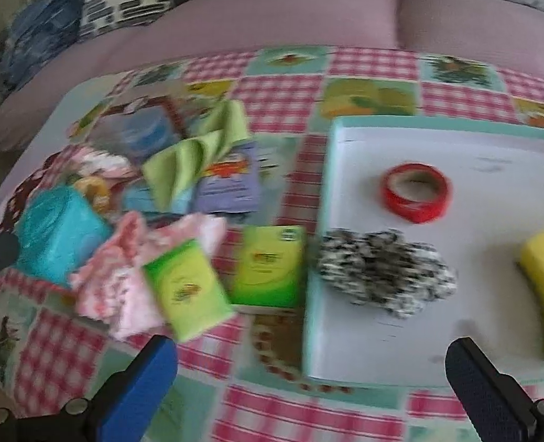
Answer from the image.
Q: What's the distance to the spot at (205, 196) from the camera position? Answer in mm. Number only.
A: 279
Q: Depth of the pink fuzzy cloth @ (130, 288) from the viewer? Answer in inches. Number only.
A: 8.9
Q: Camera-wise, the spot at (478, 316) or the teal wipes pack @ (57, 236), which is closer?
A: spot at (478, 316)
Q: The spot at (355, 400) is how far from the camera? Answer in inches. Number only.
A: 7.0
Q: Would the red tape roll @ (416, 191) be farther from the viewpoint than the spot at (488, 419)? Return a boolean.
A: True
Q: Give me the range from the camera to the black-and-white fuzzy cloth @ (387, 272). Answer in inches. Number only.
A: 7.6
